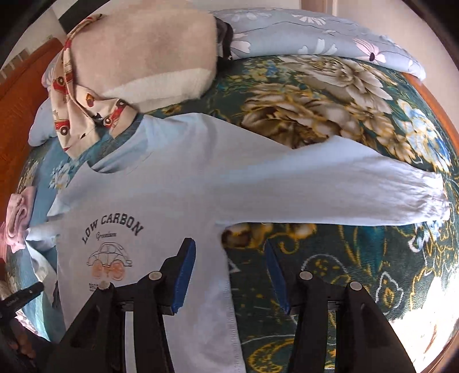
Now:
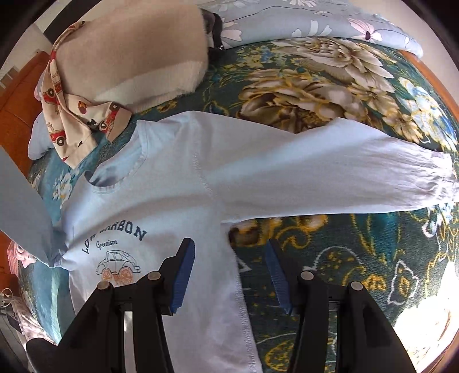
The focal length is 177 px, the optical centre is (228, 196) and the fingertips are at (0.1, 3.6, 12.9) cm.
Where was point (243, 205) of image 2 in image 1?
[238, 209]
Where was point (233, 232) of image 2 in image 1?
[225, 234]
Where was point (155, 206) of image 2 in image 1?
[153, 201]
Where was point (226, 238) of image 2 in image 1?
[219, 239]
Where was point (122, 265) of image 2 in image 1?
[114, 258]
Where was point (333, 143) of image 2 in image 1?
[328, 158]
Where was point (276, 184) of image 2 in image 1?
[271, 192]
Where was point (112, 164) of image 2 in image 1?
[116, 155]
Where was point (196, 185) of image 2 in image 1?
[197, 185]
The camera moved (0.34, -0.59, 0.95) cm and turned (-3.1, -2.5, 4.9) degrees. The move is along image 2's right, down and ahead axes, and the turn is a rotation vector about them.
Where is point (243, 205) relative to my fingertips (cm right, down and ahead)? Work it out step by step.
Match in image 1: (238, 209)
Lens distortion: small
Corrected for the turn = (238, 209) rotated by (3.1, 2.5, -4.9) degrees = (246, 198)
Disparity in y = 198 - 205 = -7 px, too small to triangulate
Depth by eye: about 16.0 cm
Right of the camera = (x - centre x) * depth / focal length = (243 - 228) * 16.0 / 177 = 1.4 cm
Down from the camera = (y - centre y) * depth / focal length = (205 - 196) * 16.0 / 177 = 0.8 cm
From the fingertips = (right, down, depth) - fingertips = (1.4, 0.8, 16.0) - (0.1, 3.6, 12.9) = (1.3, -2.8, 3.1) cm
If I closed now, would that point be between the fingertips? no
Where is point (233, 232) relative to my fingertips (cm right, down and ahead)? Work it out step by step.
Match in image 1: (225, 234)
Lens distortion: small
Corrected for the turn = (225, 234) rotated by (3.1, 2.5, -4.9) degrees = (236, 224)
Disparity in y = 224 - 232 = -8 px, too small to triangulate
Depth by eye: about 16.3 cm
Right of the camera = (x - centre x) * depth / focal length = (233 - 228) * 16.3 / 177 = 0.5 cm
Down from the camera = (y - centre y) * depth / focal length = (232 - 196) * 16.3 / 177 = 3.3 cm
From the fingertips = (right, down, depth) - fingertips = (0.5, 3.3, 16.3) - (0.1, 3.6, 12.9) = (0.4, -0.3, 3.4) cm
If I closed now, would that point be between the fingertips? no
